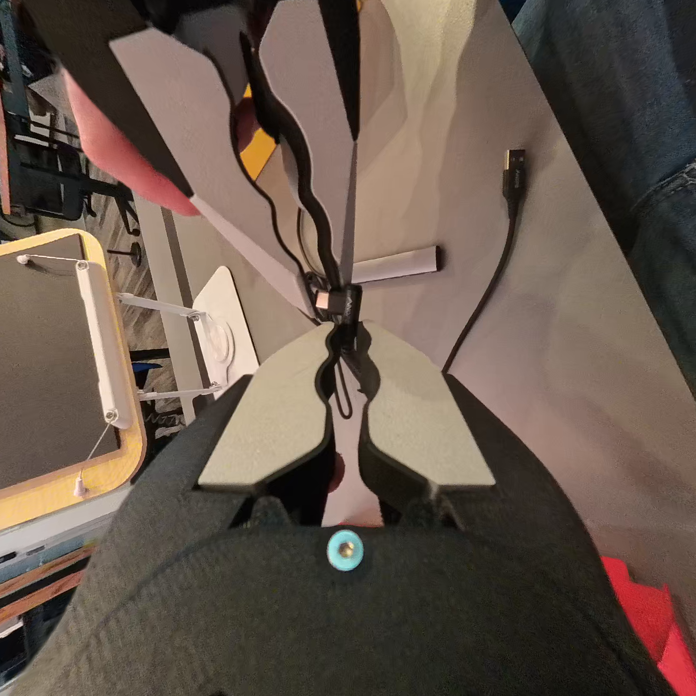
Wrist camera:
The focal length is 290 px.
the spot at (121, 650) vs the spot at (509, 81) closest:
The spot at (121, 650)
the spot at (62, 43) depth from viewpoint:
3 inches
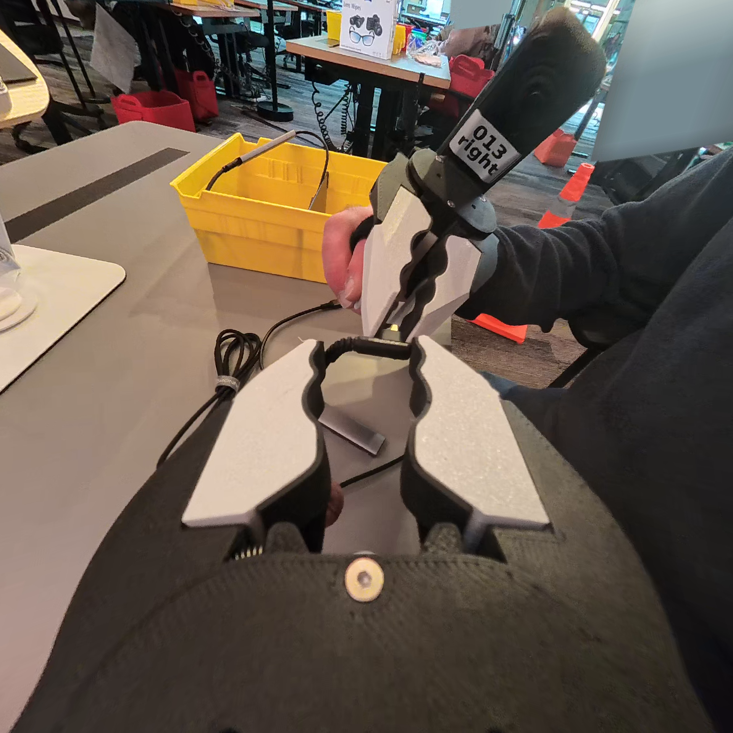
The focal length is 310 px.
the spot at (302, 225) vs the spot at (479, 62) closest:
The spot at (302, 225)
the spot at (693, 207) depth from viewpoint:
11 inches
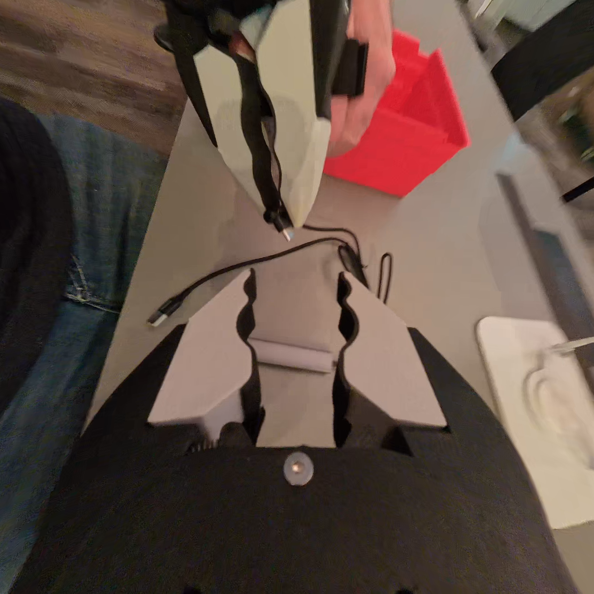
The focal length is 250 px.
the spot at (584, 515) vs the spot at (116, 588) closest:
The spot at (116, 588)
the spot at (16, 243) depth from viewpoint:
8 inches
